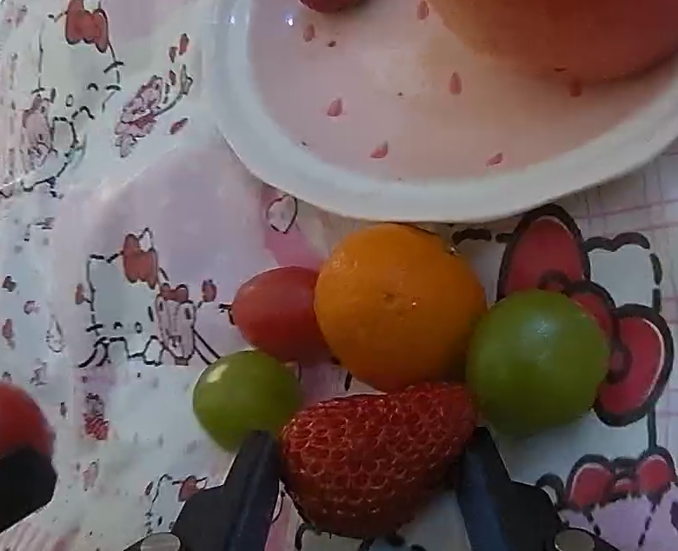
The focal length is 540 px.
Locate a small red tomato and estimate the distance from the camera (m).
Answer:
[278,314], 0.151 m

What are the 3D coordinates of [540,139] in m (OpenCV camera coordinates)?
(0.055, -0.038, 0.137)

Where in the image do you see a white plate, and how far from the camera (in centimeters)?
[248,140], 17.2 centimeters

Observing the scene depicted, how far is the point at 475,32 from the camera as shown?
4.91 inches

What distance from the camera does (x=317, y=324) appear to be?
0.482ft

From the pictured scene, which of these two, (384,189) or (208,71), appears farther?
(208,71)

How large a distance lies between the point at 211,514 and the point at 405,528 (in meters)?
0.056

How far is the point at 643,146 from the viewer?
106mm

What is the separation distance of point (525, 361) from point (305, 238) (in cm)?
8.8

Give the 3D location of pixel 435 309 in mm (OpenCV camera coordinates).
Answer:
(21, 8, 118)

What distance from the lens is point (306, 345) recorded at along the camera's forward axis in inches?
5.91

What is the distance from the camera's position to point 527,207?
0.384ft

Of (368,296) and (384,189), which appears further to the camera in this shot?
(384,189)

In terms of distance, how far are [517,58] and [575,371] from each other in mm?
79

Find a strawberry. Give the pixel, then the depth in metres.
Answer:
(374, 466), 0.107 metres

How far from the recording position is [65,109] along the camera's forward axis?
0.283 meters

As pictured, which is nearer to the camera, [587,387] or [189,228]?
[587,387]

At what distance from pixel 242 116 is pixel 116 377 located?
0.120 meters

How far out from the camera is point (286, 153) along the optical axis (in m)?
0.167

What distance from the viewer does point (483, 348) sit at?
0.369 feet
